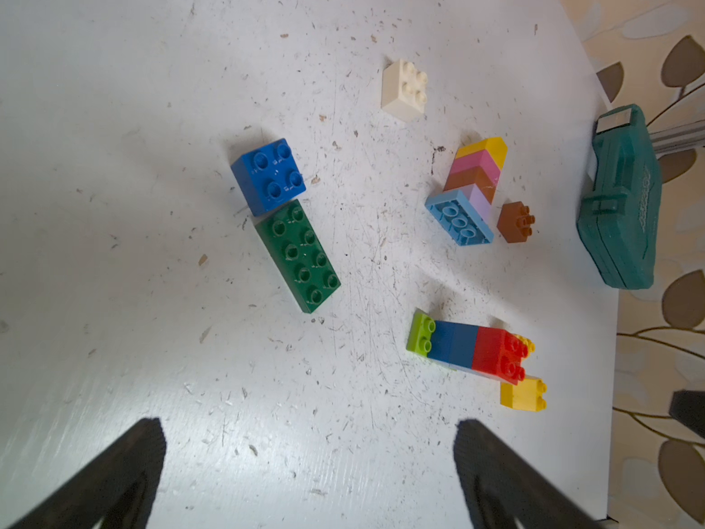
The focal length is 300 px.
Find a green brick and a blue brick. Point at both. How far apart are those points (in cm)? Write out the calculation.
Green brick: at (297, 256), depth ≈ 18.8 cm
Blue brick: at (269, 176), depth ≈ 17.3 cm
Gap across the image ≈ 4.5 cm
Depth gap = 18.8 - 17.3 = 1.5 cm
Straight-line distance = √(gap across the image² + depth gap²) = √(4.5² + 1.5²) = 4.7 cm
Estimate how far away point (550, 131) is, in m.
0.430
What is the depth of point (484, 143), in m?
0.283
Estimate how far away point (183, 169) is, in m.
0.166
